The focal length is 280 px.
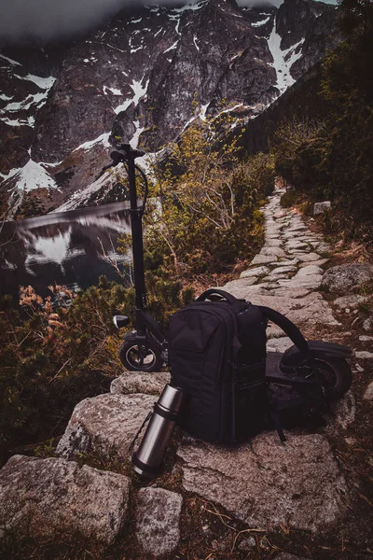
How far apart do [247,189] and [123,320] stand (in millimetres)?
11991

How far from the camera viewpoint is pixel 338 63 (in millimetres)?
4027

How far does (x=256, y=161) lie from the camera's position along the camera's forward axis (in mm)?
31047

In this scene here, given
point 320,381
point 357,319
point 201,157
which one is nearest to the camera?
point 320,381

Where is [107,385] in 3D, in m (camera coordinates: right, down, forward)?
(-1.24, 1.65, 4.42)

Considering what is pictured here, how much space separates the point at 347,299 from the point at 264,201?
15.4m

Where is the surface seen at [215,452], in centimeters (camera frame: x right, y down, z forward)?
(21, 125, 204)

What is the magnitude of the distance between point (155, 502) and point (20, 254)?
4548 centimetres

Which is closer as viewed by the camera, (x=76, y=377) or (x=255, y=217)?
(x=76, y=377)

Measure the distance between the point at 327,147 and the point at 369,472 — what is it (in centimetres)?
574

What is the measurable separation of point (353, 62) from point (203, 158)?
604cm

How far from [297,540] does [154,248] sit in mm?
8477

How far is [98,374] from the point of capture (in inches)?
177

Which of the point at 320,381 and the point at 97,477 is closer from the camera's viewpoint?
the point at 97,477

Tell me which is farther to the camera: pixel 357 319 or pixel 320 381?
pixel 357 319

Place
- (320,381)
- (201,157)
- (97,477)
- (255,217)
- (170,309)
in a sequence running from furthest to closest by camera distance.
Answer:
1. (255,217)
2. (201,157)
3. (170,309)
4. (320,381)
5. (97,477)

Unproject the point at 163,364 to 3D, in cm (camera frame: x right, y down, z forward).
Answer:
(-29, 108, 359)

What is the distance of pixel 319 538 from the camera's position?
1.53m

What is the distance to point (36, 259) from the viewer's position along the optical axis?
35.9 m

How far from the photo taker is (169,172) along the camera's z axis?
28.0 ft

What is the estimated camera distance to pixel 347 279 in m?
4.57

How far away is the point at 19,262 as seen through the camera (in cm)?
3469

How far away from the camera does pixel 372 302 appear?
12.2ft
